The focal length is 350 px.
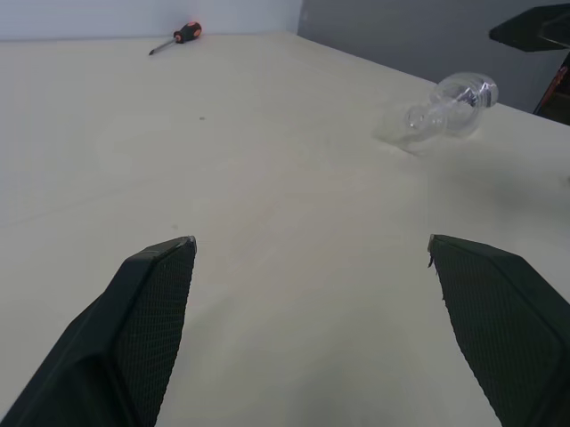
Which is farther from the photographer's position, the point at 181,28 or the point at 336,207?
the point at 181,28

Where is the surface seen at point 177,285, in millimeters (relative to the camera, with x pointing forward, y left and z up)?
(86, 26, -17)

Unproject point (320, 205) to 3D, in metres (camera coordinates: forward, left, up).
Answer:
(0.268, -0.027, 0.009)

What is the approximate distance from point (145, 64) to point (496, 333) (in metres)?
0.529

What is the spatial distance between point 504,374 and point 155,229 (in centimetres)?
19.8

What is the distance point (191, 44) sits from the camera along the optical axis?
59.8 centimetres

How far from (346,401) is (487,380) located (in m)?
0.068

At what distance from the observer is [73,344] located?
58 mm

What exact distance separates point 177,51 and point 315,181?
0.403 m

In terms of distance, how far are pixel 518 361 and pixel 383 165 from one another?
0.291 metres

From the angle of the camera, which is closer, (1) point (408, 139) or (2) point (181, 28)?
(1) point (408, 139)

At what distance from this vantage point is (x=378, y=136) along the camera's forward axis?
39.1cm

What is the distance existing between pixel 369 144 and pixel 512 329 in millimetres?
324

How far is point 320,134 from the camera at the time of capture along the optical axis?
37.5 centimetres

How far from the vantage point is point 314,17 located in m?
0.827

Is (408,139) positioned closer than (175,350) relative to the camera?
No

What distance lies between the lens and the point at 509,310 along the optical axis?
0.222ft

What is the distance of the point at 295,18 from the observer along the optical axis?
841mm

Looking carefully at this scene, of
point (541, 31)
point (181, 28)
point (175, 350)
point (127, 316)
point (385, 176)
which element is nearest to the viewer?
point (127, 316)

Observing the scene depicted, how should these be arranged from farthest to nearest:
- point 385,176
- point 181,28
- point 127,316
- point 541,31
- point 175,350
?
1. point 181,28
2. point 385,176
3. point 541,31
4. point 175,350
5. point 127,316

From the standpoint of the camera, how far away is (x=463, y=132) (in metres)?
0.422

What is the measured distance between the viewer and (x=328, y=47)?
0.768 metres

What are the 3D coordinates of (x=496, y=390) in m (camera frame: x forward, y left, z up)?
(0.071, -0.043, -0.035)
